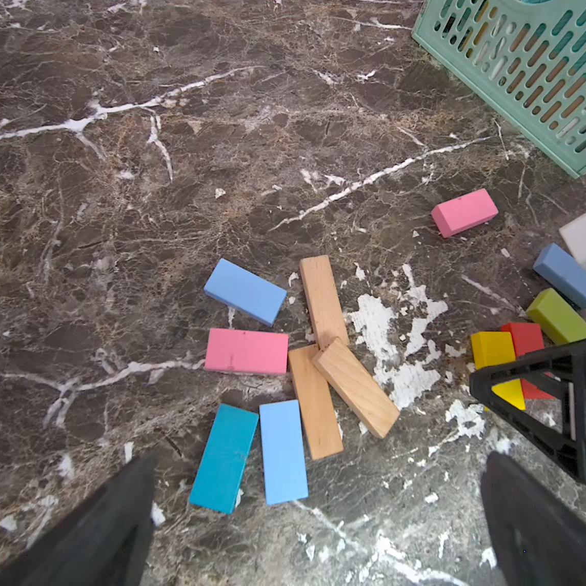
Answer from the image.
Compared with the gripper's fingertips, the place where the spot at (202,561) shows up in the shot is lower.
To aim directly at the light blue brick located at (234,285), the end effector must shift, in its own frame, down.
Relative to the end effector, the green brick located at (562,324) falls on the right.
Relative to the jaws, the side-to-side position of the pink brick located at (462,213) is 13.9 centimetres to the right.
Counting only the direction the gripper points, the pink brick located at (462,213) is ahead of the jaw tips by 26.2 centimetres.
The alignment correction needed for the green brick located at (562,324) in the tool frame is 21.9 centimetres to the right and 8.8 centimetres down.
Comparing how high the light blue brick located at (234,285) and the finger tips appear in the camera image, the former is higher.
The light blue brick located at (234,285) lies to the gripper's left.
